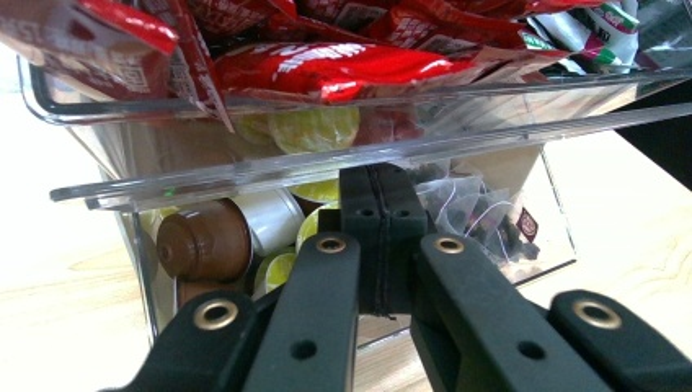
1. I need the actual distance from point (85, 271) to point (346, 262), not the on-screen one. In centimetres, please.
approx. 24.7 centimetres
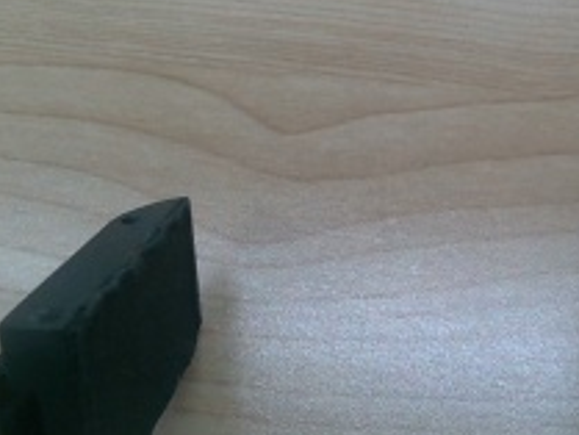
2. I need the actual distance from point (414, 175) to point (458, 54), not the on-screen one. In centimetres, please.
approx. 3.3 centimetres
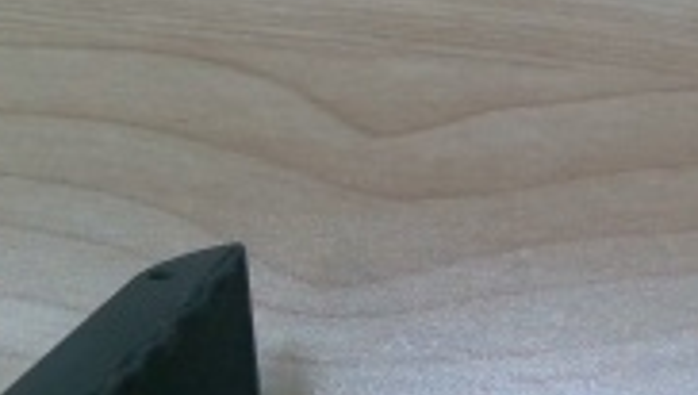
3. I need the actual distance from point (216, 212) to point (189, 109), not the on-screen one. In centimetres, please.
approx. 2.0 centimetres
